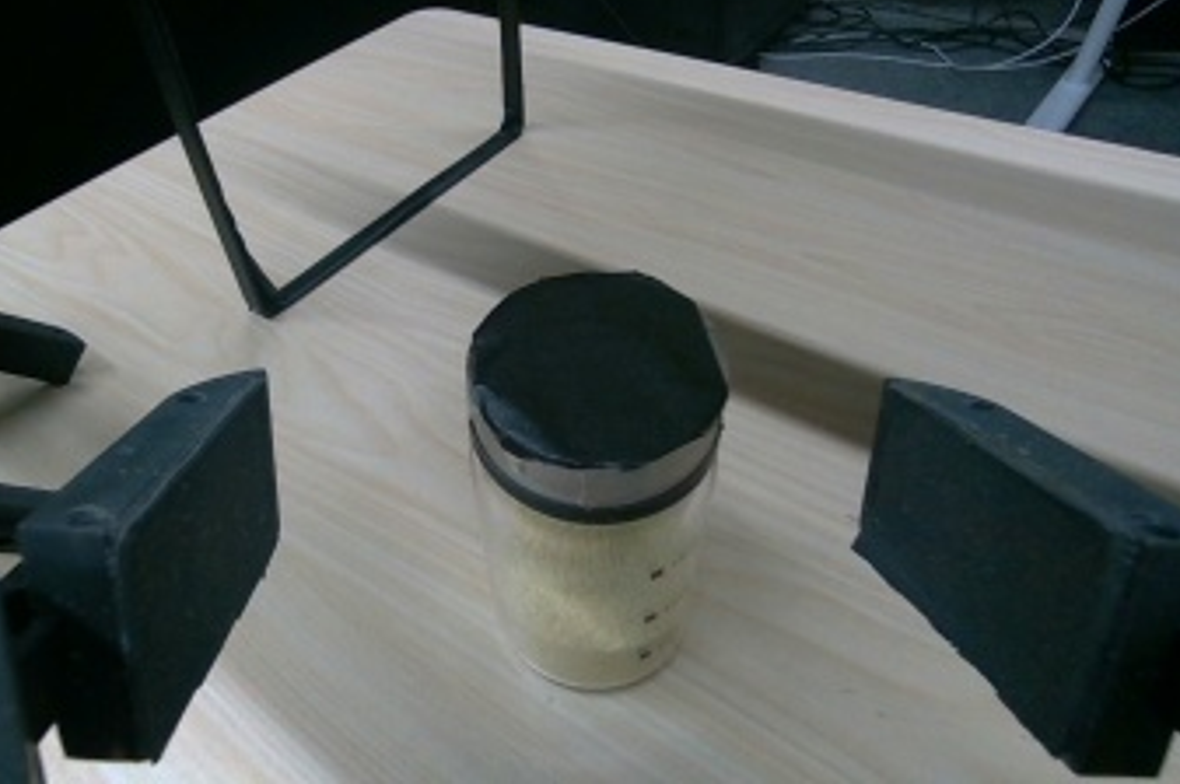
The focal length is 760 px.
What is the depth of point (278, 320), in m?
0.346
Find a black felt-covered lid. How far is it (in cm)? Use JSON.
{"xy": [597, 372], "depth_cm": 15.4}
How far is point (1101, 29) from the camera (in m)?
1.547
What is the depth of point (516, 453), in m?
0.147
